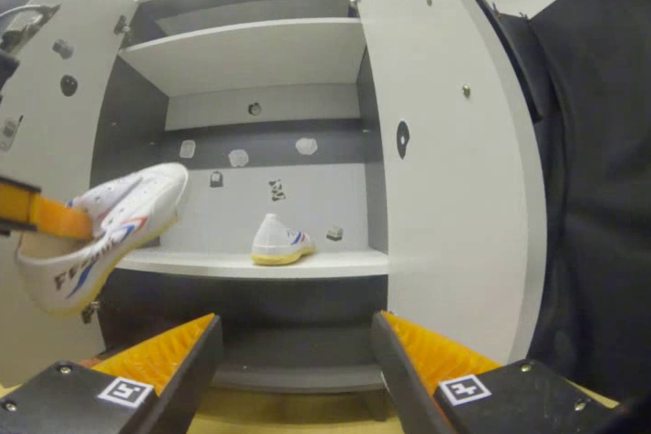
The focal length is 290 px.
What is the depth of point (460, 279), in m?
0.169
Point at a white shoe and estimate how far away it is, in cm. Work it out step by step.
Pixel: (281, 244)
Opposite edges: (256, 233), (299, 258)
Size in the image = sqrt((299 - 256)**2 + (258 - 233)**2) = 50 px
True size ~ 7.0 cm
Depth = focal length * true size / size in the image = 290 * 7.0 / 50 = 40.6 cm
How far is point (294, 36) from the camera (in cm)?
47.6
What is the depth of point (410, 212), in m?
0.277
